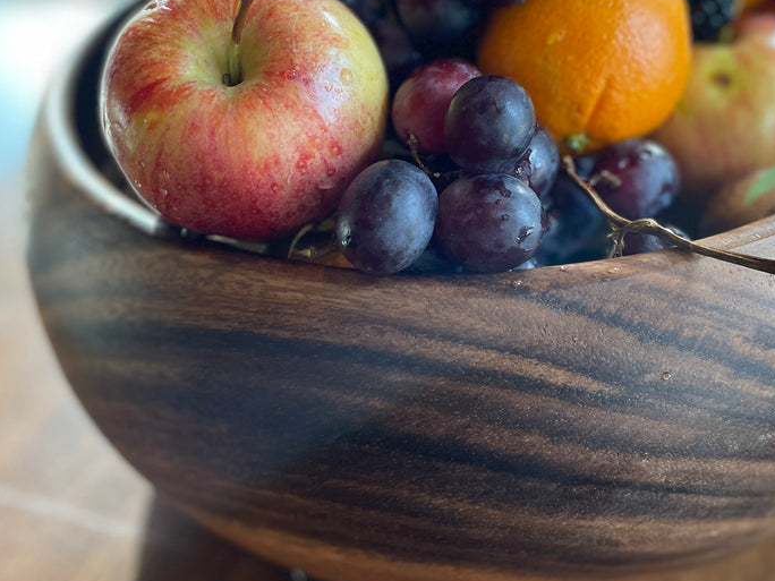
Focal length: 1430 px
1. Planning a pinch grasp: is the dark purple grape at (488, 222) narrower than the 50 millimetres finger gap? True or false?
true
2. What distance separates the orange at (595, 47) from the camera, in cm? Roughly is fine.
approximately 41 centimetres
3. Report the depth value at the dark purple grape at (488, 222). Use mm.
approximately 355 millimetres
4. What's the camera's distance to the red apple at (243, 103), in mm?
approximately 371 millimetres
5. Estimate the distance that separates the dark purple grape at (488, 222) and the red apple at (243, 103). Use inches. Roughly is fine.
approximately 3 inches
